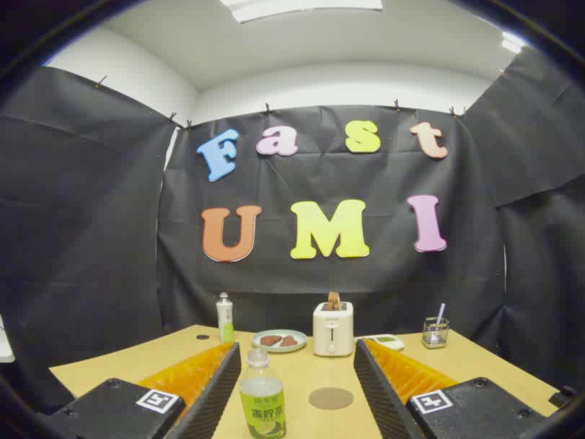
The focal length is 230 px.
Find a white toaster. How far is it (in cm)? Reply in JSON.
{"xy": [332, 328], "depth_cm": 64.9}
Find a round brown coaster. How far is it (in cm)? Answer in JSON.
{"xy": [330, 397], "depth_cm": 39.5}
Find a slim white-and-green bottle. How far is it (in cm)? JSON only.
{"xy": [223, 318], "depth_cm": 77.0}
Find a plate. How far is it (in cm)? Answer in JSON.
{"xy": [279, 340], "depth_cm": 77.9}
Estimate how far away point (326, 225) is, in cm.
101.2
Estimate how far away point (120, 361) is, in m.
0.437
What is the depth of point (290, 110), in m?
1.143
